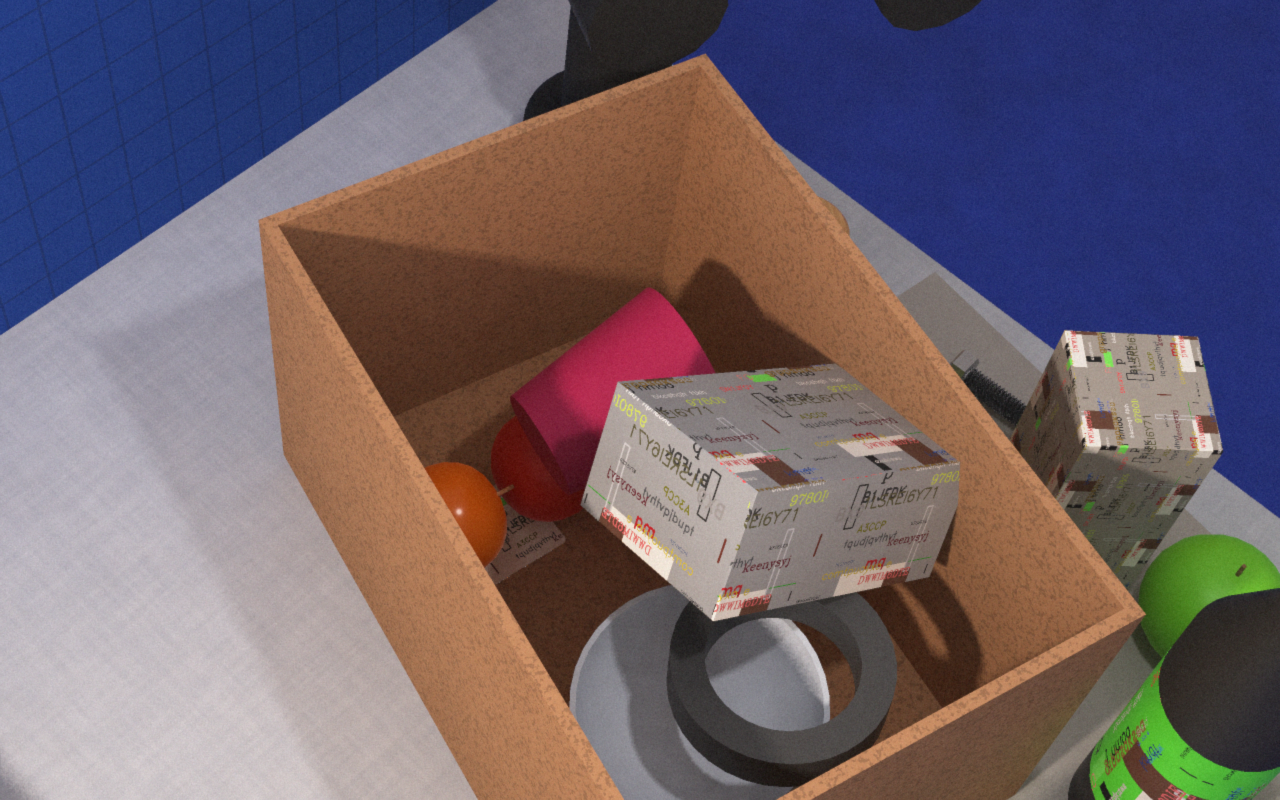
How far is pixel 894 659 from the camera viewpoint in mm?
902

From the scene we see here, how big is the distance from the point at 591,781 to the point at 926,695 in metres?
0.329

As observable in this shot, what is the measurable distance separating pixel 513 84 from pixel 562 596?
0.394 m

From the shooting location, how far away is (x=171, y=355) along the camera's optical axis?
1127mm

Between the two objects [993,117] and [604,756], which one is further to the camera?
[993,117]

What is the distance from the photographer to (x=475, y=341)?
3.605 ft

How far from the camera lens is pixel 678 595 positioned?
3.126 ft

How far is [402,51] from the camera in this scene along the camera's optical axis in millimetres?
1265

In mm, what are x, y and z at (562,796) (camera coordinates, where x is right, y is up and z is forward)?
(-34, -176, 830)

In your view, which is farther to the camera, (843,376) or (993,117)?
(993,117)

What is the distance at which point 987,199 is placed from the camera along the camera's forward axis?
7.153 feet

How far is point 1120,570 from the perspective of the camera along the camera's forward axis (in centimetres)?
103.7

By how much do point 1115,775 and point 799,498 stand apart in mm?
250

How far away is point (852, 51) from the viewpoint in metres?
2.290

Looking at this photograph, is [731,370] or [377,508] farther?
[731,370]

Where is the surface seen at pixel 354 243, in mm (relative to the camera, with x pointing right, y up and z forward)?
(-147, 80, 959)

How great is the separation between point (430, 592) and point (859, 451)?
0.218m
